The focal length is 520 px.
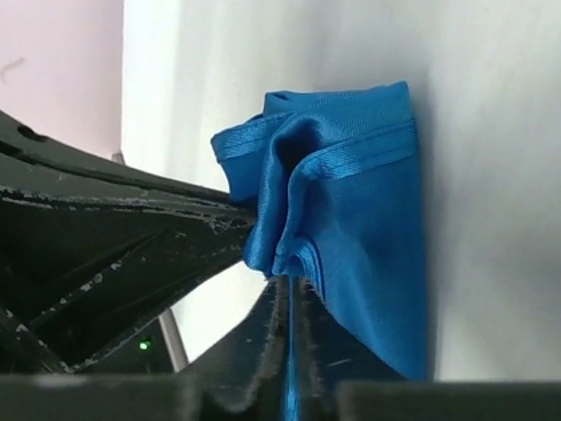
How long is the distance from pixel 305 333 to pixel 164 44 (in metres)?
0.370

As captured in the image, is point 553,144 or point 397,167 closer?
point 553,144

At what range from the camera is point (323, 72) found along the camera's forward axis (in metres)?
0.204

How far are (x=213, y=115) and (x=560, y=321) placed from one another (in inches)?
9.83

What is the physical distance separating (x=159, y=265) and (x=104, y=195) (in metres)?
0.032

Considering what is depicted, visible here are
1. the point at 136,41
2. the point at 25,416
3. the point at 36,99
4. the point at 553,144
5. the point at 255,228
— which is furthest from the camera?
the point at 36,99

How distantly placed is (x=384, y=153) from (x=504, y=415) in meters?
0.119

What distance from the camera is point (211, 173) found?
33.7 centimetres

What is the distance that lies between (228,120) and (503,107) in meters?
0.196

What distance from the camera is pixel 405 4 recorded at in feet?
0.516

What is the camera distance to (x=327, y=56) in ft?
0.658

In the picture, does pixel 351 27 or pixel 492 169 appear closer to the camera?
pixel 492 169

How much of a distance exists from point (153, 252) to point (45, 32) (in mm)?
502

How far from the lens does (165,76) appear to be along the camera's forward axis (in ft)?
1.383

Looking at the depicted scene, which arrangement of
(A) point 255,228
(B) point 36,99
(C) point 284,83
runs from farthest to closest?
(B) point 36,99
(C) point 284,83
(A) point 255,228

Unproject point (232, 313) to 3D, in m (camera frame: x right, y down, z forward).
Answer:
(-0.030, 0.063, 0.319)

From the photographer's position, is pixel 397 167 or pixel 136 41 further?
pixel 136 41

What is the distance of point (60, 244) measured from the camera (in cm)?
16.3

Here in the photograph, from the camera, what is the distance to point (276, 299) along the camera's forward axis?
119mm

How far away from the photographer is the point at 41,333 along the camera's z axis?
16.2 cm

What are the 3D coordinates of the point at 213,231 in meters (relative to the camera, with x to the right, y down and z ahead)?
(-0.023, 0.007, 0.178)

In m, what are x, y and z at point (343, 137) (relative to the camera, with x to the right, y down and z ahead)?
(0.017, -0.020, 0.145)

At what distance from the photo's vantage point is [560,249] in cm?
11.5
